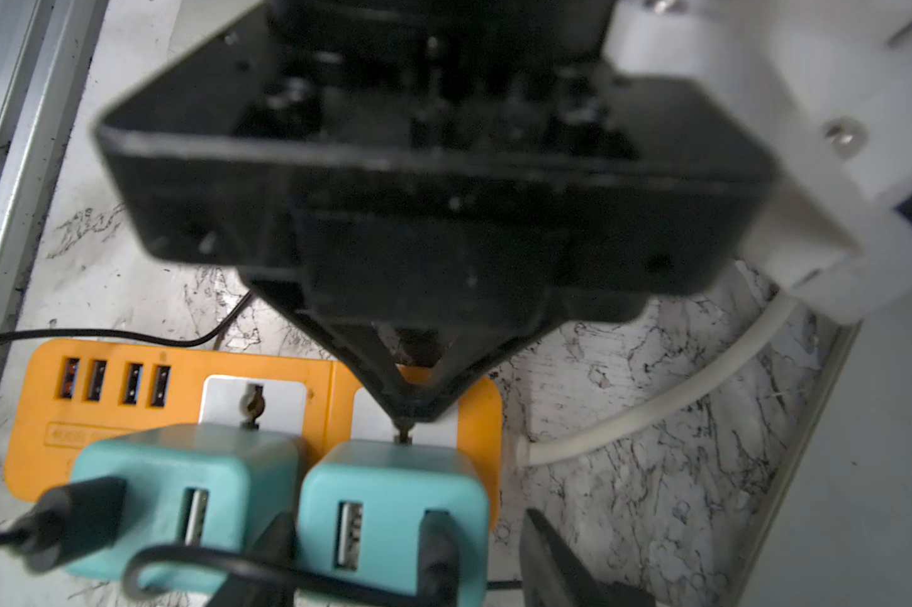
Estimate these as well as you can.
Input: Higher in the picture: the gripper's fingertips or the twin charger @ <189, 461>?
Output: the twin charger @ <189, 461>
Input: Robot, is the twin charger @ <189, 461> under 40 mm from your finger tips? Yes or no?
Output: no
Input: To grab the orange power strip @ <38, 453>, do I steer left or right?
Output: left
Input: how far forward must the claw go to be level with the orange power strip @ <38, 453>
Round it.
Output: 0.04 m
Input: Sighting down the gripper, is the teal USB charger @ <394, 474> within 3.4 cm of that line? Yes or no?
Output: yes
